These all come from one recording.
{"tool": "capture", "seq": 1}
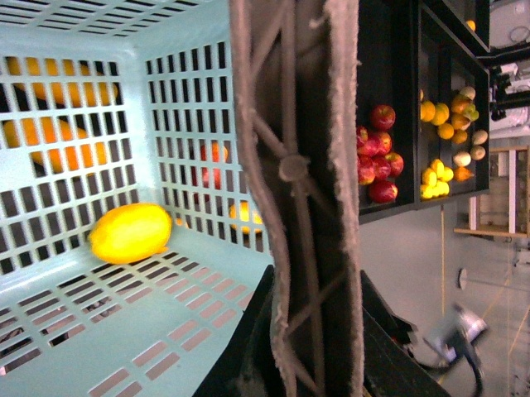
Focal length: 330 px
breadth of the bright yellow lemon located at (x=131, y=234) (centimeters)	5.4
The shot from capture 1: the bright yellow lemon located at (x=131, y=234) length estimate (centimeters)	7.7
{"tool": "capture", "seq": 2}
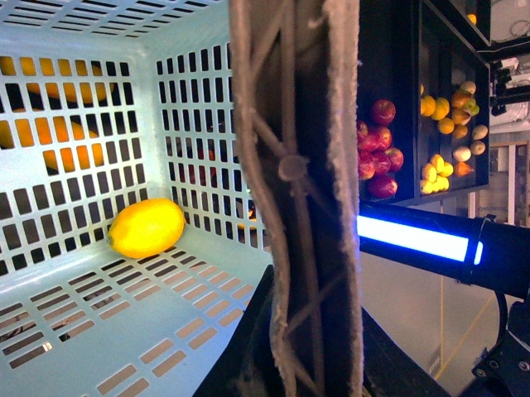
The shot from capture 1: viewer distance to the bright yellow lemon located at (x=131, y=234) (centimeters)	31.0
